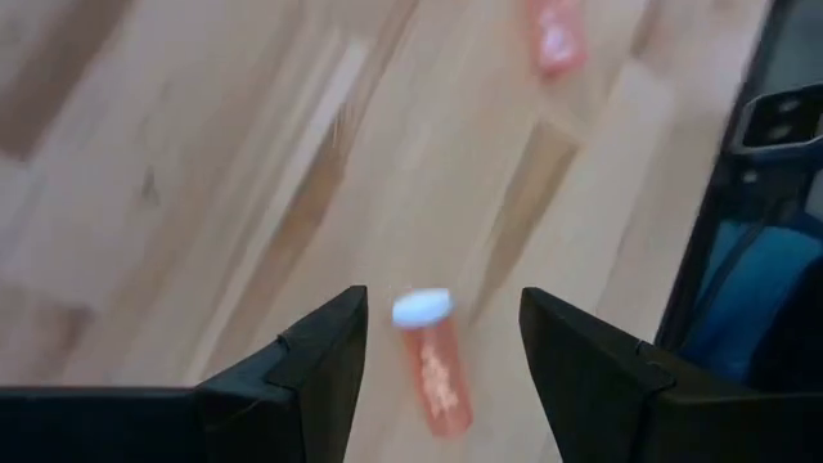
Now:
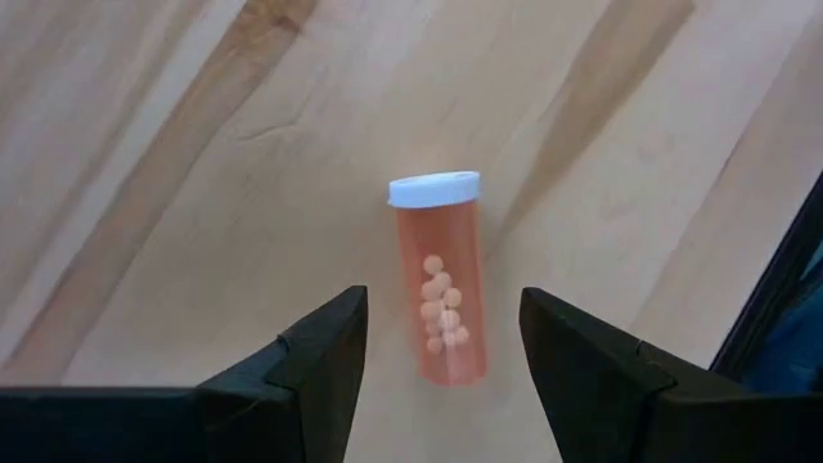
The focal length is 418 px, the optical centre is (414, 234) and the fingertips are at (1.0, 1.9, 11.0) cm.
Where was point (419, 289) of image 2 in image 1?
[420, 372]
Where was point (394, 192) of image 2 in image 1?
[395, 311]
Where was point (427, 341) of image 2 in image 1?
[430, 408]
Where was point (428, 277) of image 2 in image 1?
[425, 362]
